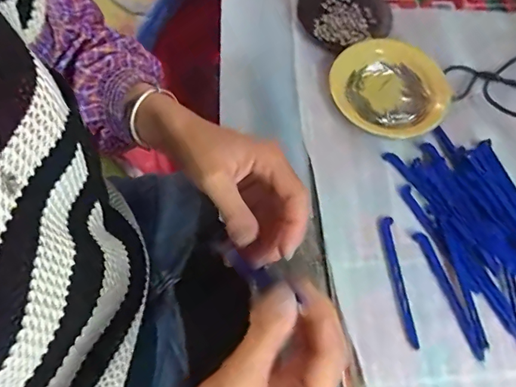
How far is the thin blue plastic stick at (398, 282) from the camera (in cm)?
42.7
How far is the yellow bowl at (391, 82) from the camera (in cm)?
51.5
